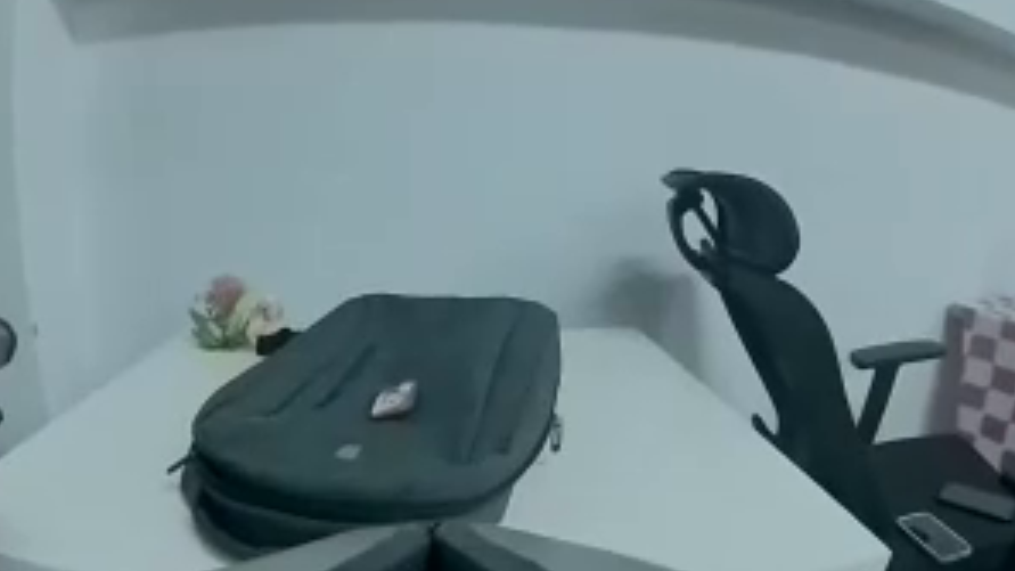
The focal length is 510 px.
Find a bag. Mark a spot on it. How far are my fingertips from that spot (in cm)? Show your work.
Where the fingertips would meet: pixel (412, 513), depth ≈ 10.7 cm
Bag: pixel (292, 456), depth ≈ 37.5 cm
Forward = object depth - fingertip depth = 37.5 - 10.7 = 26.8 cm
Right of the fingertips ≈ -10.9 cm
Down from the fingertips ≈ 9.0 cm
Total distance = sqrt(forward^2 + right^2 + down^2) = sqrt(26.8^2 + (-10.9)^2 + 9.0^2) = 30.3 cm
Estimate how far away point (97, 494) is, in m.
0.386
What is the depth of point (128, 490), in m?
0.399
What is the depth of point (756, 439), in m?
0.494
